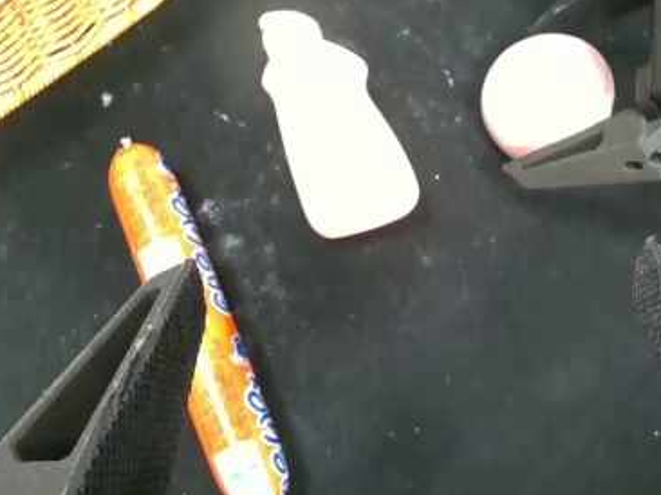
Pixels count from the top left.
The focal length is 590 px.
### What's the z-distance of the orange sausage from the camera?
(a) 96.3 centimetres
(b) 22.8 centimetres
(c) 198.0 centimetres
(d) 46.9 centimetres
(b)

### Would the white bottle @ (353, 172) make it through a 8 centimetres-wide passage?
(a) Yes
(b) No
(a)

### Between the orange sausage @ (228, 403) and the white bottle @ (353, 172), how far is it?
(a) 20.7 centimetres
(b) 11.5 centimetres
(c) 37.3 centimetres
(b)

